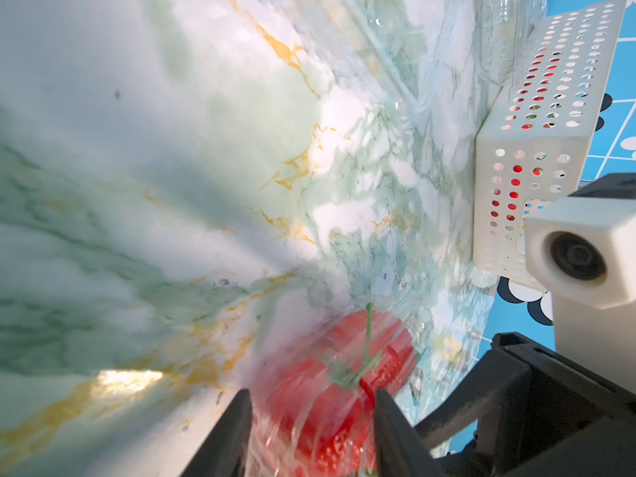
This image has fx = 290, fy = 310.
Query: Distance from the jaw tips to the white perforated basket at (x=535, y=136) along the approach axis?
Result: 7.3in.
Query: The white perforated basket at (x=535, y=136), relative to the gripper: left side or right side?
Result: Looks like right.
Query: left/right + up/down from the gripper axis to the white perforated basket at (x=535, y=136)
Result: Move the gripper 7.4in to the right and 2.1in up.
